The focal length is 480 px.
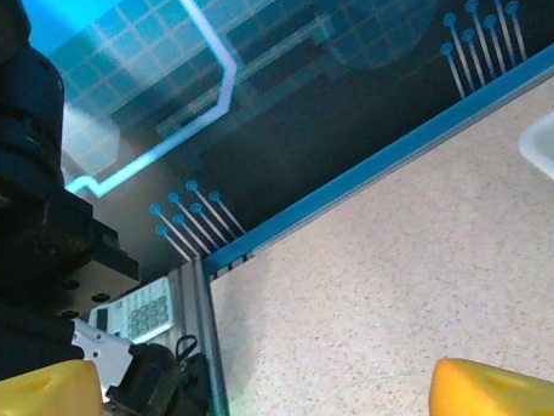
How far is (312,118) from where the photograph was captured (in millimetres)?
743

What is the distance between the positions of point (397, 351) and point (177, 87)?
453 millimetres

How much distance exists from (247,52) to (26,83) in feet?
1.645

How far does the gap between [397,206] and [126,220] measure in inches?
16.83

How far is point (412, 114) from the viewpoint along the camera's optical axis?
777 millimetres

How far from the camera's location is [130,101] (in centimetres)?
67.0

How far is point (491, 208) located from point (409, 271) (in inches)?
5.04

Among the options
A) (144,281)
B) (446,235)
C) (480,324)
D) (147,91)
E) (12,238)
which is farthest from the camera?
(144,281)

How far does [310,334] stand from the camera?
0.598 metres

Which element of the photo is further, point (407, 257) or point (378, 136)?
point (378, 136)

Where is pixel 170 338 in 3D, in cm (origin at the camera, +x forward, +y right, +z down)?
(71.2, -16.2, 19.8)

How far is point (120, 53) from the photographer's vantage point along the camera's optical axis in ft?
2.076

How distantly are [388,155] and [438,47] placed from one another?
0.585 feet

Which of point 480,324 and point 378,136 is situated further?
point 378,136

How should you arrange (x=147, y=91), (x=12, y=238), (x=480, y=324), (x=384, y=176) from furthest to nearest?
(x=384, y=176)
(x=147, y=91)
(x=480, y=324)
(x=12, y=238)

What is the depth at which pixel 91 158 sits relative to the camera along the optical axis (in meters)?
0.703

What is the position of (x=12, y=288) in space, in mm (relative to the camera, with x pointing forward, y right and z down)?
(154, -88, 27)

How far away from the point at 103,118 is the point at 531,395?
2.249ft

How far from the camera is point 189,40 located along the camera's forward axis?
0.643 meters

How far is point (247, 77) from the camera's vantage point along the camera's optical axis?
687 millimetres

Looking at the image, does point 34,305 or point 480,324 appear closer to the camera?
point 34,305

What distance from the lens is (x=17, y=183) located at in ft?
0.445

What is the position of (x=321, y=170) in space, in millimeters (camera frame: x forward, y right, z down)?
(798, 74, -63)
